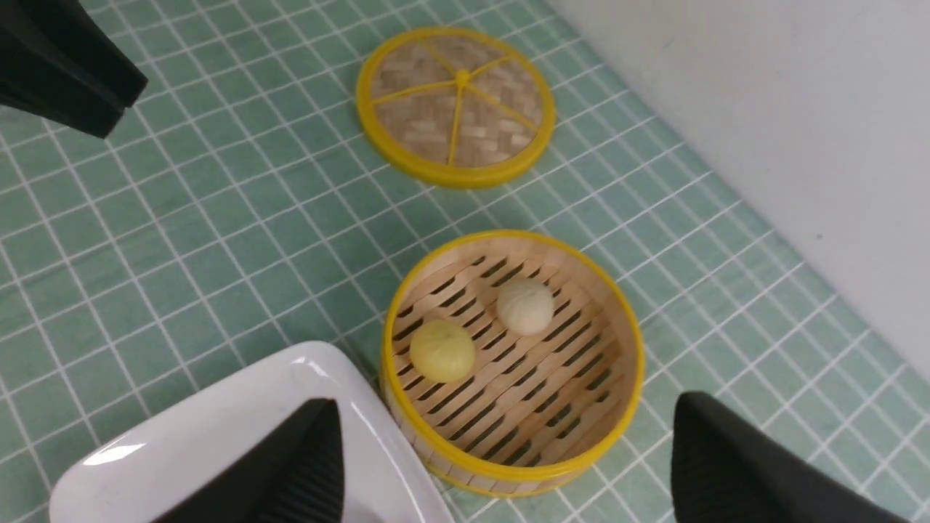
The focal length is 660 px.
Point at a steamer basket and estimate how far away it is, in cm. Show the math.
Pixel: (508, 429)
Endpoints: (433, 252), (587, 467)
Span in the image = √((587 - 433)² + (467 - 252)²) = 264 px
Physical span ≈ 22.2 cm
Distance from the camera = focal length · physical span / span in the image = 660 · 22.2 / 264 = 55.5 cm
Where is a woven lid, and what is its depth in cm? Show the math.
Pixel: (456, 107)
Endpoints: (366, 63), (541, 150)
Span in the image = √((541 - 366)² + (150 - 63)²) = 195 px
Physical span ≈ 22.1 cm
Distance from the camera = focal length · physical span / span in the image = 660 · 22.1 / 195 = 74.8 cm
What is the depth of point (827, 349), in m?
0.68
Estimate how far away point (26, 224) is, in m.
0.60
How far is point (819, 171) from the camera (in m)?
0.67
